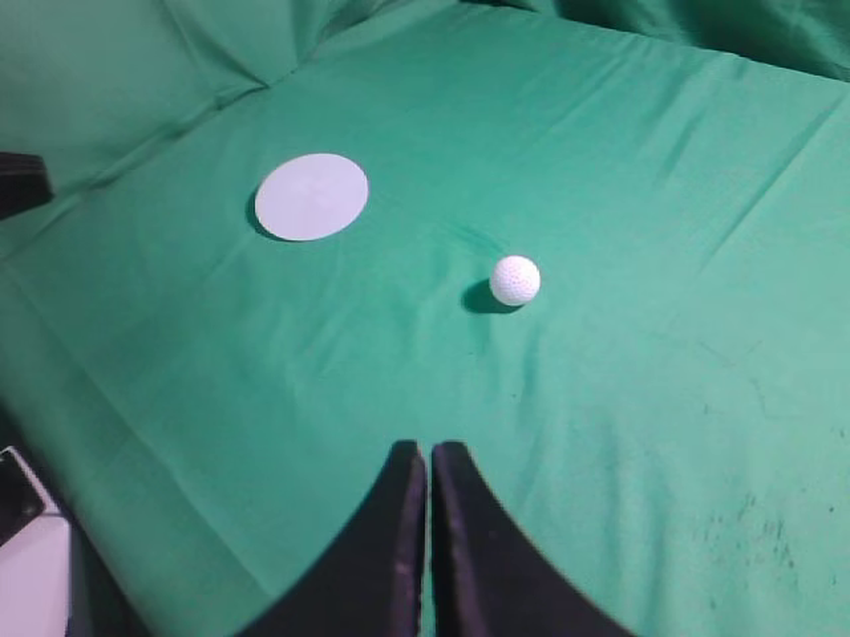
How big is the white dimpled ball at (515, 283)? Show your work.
Real size ≈ 3.9 cm
Edges: (515, 256), (515, 305)
Apparent size = 305 - 256 = 49 px
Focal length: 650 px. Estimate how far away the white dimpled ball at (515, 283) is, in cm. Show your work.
Depth = focal length * real size / apparent size = 650 * 3.9 / 49 = 51.7 cm
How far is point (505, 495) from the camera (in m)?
0.431
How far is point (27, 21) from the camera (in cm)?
65.2
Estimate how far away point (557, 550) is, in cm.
40.1
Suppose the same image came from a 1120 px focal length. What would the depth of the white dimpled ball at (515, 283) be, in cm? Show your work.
Depth = focal length * real size / apparent size = 1120 * 3.9 / 49 = 89.1 cm
